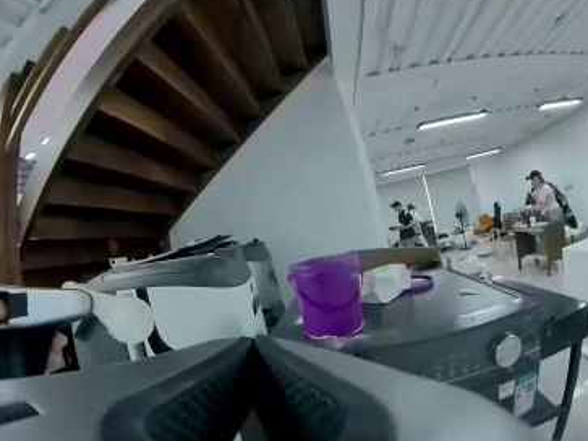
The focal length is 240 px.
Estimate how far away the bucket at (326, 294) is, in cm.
52.8
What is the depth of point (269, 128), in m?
1.948
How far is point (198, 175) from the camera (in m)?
2.082
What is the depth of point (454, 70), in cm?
207.1
